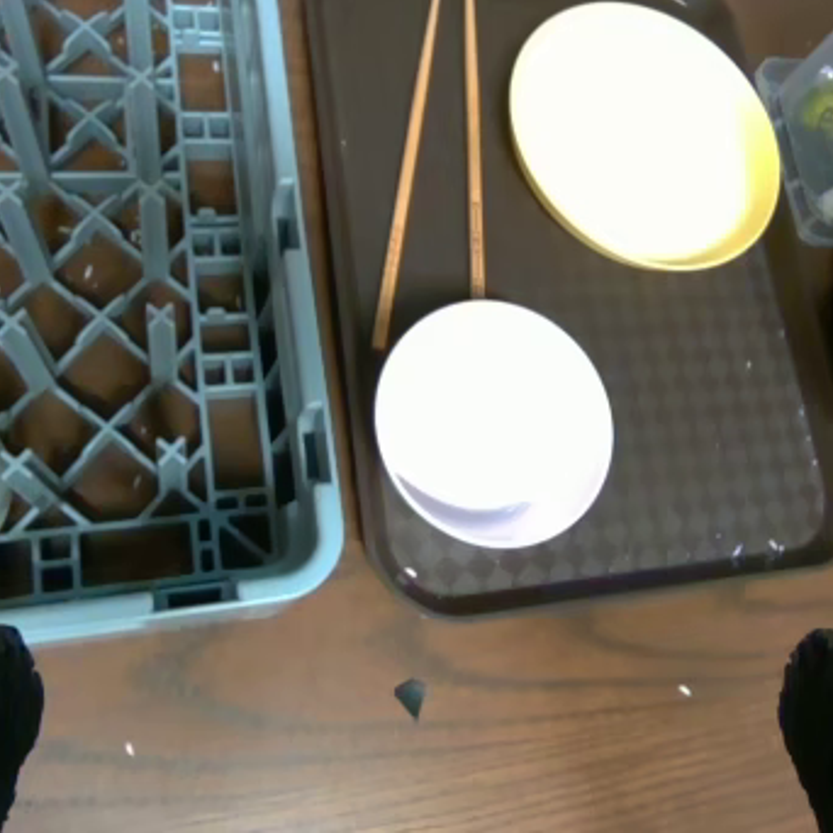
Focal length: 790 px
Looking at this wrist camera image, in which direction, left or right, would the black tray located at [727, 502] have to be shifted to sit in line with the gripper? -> Left
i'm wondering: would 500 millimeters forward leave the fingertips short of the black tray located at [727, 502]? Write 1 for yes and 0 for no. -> 0
